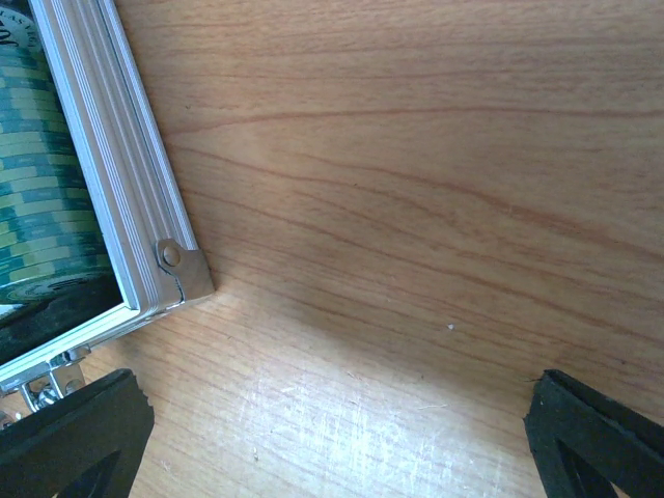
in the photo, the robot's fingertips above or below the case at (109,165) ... below
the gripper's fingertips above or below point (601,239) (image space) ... below
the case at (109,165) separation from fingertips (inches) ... 3.3
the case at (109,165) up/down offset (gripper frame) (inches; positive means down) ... -1.8
